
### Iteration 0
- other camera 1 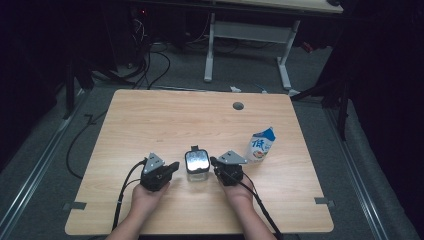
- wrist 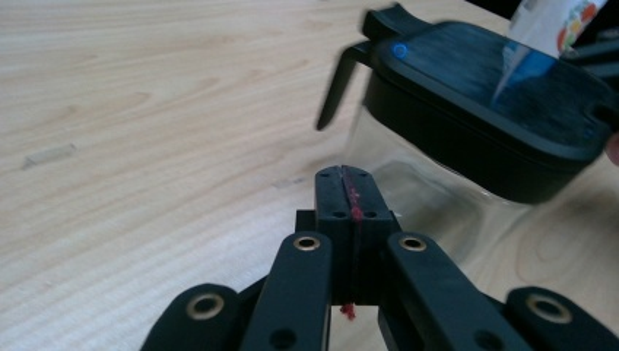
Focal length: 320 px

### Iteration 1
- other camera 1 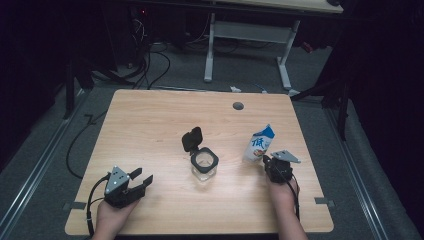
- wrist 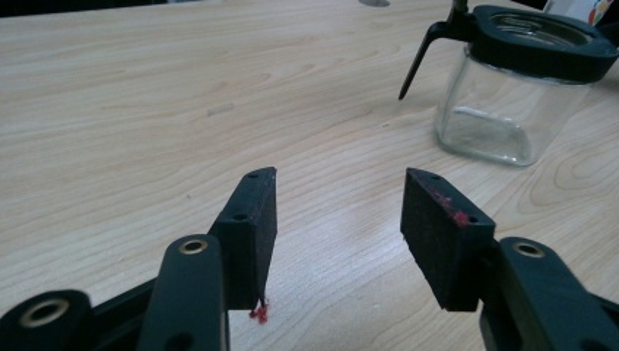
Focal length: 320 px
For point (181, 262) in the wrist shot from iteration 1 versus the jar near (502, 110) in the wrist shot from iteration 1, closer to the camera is point (181, 262) in the wrist shot from iteration 1.
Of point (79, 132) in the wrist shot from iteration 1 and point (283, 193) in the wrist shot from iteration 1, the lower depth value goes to point (283, 193) in the wrist shot from iteration 1.
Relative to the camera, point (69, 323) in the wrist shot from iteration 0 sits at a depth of 11 centimeters.
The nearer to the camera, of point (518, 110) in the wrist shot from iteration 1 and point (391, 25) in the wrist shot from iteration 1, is point (518, 110) in the wrist shot from iteration 1.
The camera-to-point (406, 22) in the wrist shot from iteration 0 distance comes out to 13 centimeters.
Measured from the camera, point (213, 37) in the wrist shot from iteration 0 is 28 centimeters away.
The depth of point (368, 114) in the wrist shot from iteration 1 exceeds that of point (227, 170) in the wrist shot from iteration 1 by 6 centimeters.
